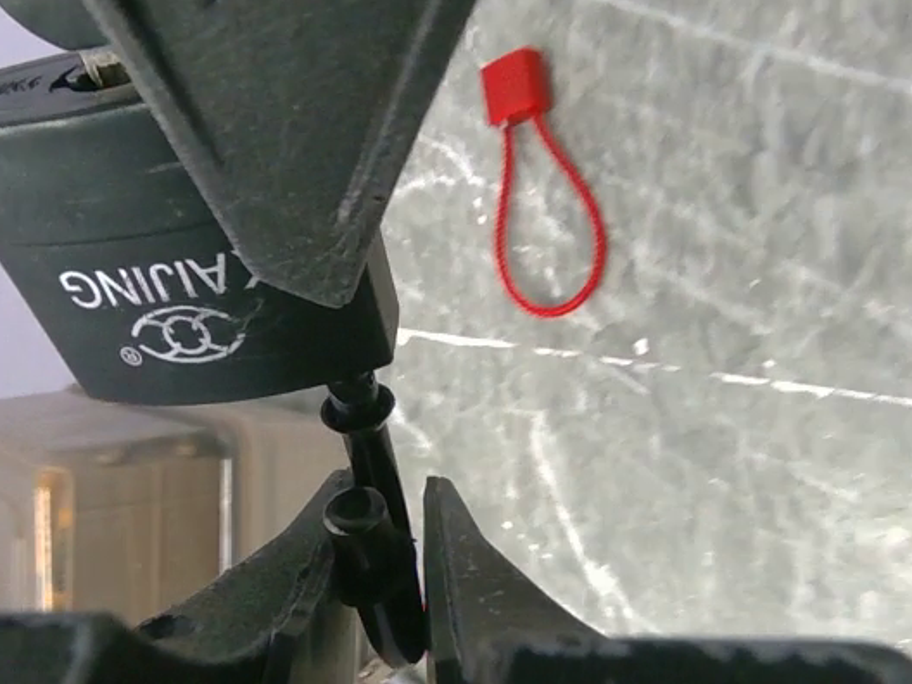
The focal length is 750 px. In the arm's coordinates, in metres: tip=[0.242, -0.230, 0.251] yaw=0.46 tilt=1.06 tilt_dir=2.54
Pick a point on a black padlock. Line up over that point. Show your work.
Black padlock: pixel (42, 154)
Spot straight below the gripper: (772, 438)
Error right in the image ~ 0.009 m, ignoring height (the point only appears left of the landing spot because of the viewpoint)
Error up in the image ~ 0.048 m
Image right, in the arm's axes = (cos(yaw), sin(yaw)) = (cos(0.46), sin(0.46)) = (0.896, 0.444)
Image up, in the arm's axes = (-sin(yaw), cos(yaw)) = (-0.444, 0.896)
Move = error right * image right + error up * image up = 0.009 * (0.896, 0.444) + 0.048 * (-0.444, 0.896) = (-0.013, 0.047) m
Target = tip + move = (0.242, -0.230) + (-0.013, 0.047) = (0.229, -0.183) m
Distance to move = sqrt((-0.013)**2 + 0.047**2) = 0.049 m
Lined up already (within 0.02 m)? 0.049 >= 0.02, so no
